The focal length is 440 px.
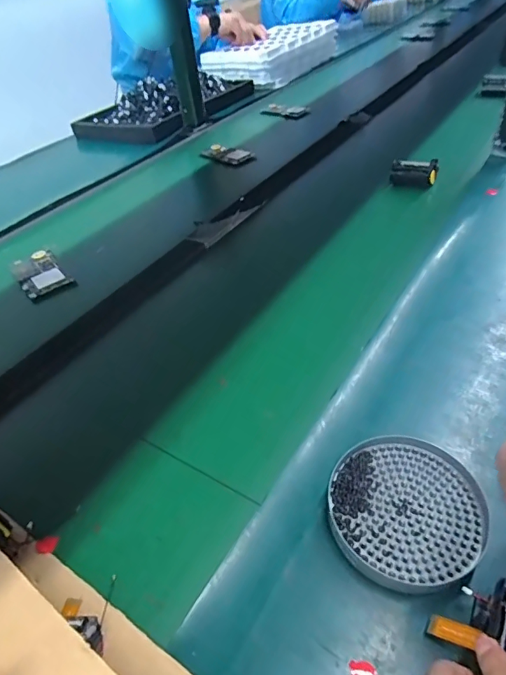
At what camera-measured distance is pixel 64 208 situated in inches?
32.76

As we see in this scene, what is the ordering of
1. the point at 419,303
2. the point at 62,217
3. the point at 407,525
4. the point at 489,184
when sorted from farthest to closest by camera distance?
the point at 62,217 > the point at 489,184 > the point at 419,303 > the point at 407,525

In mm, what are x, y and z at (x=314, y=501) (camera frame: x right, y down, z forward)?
(50, 132, 350)

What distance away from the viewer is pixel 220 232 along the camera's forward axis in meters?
0.704

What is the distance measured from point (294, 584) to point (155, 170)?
87.4 cm

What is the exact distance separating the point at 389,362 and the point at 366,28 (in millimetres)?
2088

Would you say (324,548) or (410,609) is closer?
(410,609)

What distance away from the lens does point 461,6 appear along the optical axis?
1850 millimetres

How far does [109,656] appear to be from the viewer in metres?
0.281

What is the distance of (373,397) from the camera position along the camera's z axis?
1.355 feet

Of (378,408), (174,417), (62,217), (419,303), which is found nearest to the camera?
(378,408)

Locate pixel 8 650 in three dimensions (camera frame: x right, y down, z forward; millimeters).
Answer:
(-137, 175, 243)

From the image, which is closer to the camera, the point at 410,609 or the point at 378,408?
the point at 410,609

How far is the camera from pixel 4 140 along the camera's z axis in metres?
2.416

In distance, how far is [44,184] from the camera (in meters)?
1.122

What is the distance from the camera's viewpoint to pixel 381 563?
30.2 cm

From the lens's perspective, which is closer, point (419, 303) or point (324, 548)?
point (324, 548)

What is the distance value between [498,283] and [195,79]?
82.6 cm

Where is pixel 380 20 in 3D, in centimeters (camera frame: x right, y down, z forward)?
(55.5, -138.0, 195.9)

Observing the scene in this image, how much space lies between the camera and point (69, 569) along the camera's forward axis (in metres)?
0.334

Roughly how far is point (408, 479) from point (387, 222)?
0.508 meters

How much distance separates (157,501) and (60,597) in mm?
96

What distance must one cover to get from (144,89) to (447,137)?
785 millimetres
